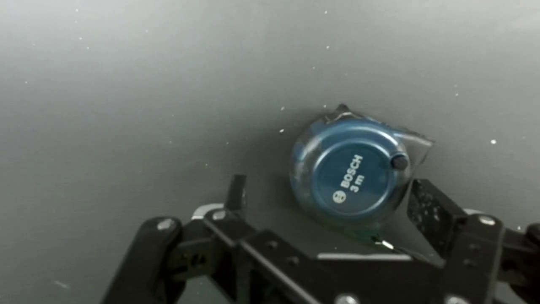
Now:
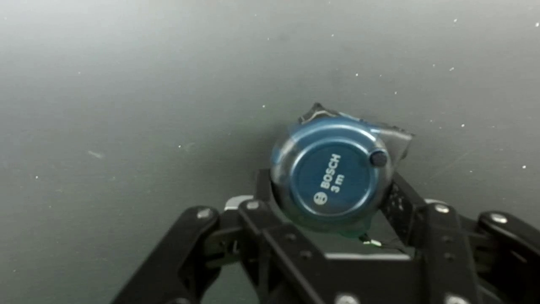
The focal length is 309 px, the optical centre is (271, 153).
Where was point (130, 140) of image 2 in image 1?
[99, 276]
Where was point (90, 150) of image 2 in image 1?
[57, 280]
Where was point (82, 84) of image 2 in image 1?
[56, 221]
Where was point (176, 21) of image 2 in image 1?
[158, 177]
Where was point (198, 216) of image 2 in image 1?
on the gripper
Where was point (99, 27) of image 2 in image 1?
[79, 173]
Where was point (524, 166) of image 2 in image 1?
out of view
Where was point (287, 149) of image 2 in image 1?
moved
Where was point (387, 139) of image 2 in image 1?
moved
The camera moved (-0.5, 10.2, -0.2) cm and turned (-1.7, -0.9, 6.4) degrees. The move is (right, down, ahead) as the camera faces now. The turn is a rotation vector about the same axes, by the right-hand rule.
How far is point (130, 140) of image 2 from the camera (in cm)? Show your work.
Same point in image 1: (99, 276)
Lens distortion: small
Corrected for the turn = (99, 276) rotated by (1.7, 0.9, -6.4) degrees = (121, 282)
Disparity in y = 282 - 140 = 142 px
Pixels from centre = 282 - 153 = 129 px
Depth = (focal length * move down - pixels from centre * move ahead) / disparity = (309 * 10.2 - 129 * (-0.2)) / 142 = (3151.8 - (-25.8)) / 142 = 3177.6 / 142 = 22.4 cm
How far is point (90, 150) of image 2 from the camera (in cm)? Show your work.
Same point in image 1: (57, 280)
Lens distortion: small
Corrected for the turn = (57, 280) rotated by (1.7, 0.9, -6.4) degrees = (81, 290)
Disparity in y = 290 - 150 = 140 px
Pixels from centre = 290 - 153 = 137 px
Depth = (focal length * move down - pixels from centre * move ahead) / disparity = (309 * 10.2 - 137 * (-0.2)) / 140 = (3151.8 - (-27.4)) / 140 = 3179.2 / 140 = 22.7 cm
